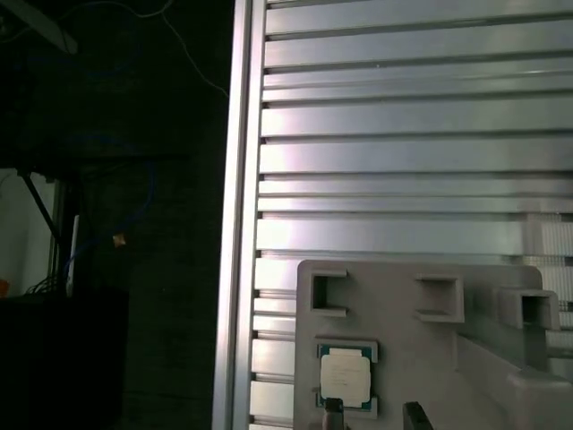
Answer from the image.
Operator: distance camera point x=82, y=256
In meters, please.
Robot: Close to 1.346 m.
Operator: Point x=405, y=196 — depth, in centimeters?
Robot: Around 35.1 cm.
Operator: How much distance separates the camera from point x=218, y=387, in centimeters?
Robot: It's 34.8 cm away.
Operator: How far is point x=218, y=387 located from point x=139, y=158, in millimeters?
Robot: I get 1193 mm.
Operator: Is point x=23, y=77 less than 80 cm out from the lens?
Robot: No
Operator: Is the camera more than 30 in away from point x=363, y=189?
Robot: No
